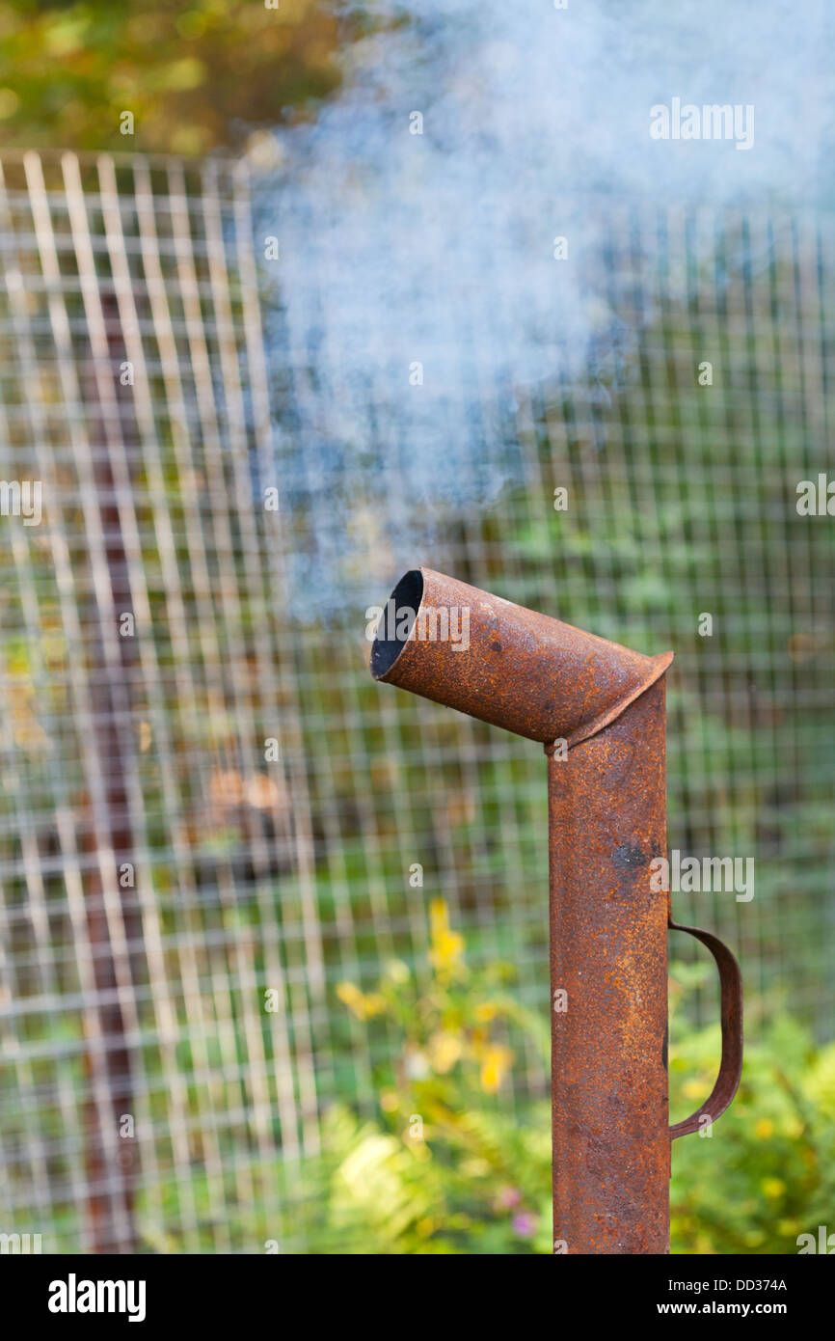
**Question:** Planning a pinch grasp: is the rusty metal pipe at pixel [586, 886] narrower than the 12 centimetres finger gap? Return JSON.
**Answer:** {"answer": true}

**Question:** Estimate depth: the curved metal handle at pixel [729, 1032]. [centimeters] Return JSON.
**Answer:** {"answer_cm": 84.8}

